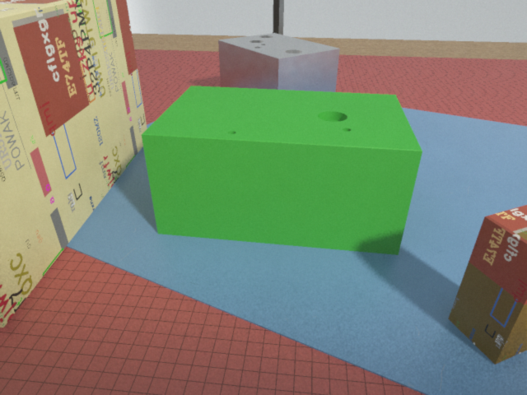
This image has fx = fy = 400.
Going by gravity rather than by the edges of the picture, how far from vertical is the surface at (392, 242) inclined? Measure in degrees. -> 0°
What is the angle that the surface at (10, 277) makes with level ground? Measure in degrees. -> 90°
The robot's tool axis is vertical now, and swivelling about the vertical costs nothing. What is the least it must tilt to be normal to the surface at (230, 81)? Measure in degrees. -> 90°
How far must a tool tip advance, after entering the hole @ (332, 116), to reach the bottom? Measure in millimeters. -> 6mm
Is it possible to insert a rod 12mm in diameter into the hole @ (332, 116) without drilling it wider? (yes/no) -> yes
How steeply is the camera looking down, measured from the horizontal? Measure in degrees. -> 32°
